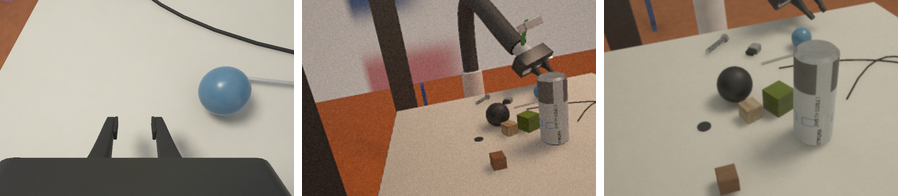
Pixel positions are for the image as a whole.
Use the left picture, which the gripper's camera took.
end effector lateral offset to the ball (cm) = 6.5 to the right
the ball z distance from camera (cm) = 15.0
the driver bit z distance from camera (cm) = 17.6
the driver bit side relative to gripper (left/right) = right
